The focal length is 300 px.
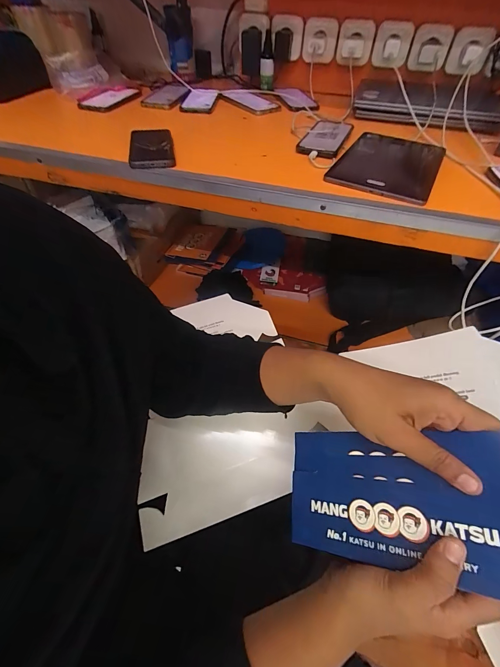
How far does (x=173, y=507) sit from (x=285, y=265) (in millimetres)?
909

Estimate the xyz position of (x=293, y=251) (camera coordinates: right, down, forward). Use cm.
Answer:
(16.9, -32.2, 117.1)

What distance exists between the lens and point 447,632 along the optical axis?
21.2cm

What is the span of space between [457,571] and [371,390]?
0.395ft

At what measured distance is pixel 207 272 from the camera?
3.679 feet

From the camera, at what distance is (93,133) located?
91.8 cm

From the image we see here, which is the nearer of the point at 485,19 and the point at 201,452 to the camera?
the point at 201,452

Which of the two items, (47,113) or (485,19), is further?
(47,113)

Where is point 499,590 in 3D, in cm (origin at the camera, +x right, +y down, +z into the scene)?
(15.1, 15.5, 18.0)

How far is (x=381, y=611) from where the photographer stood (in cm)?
20.5

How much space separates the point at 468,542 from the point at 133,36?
53.60 inches

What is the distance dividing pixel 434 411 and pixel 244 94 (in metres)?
0.90

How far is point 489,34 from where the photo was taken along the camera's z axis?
26.18 inches

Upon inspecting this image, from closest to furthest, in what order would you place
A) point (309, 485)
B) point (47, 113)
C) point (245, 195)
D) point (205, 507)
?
point (309, 485)
point (205, 507)
point (245, 195)
point (47, 113)

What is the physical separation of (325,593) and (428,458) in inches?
5.27

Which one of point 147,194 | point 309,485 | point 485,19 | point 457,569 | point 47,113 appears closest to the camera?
point 457,569

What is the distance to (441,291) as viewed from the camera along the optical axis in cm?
80.7

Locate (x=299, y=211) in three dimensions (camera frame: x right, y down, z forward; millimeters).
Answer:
(79, -195, 477)

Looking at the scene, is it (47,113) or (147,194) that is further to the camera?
(47,113)

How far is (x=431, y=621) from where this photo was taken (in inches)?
8.26

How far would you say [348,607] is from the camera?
21.7 cm

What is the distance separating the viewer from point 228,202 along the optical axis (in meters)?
0.50

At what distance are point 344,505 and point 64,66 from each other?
1.21 metres
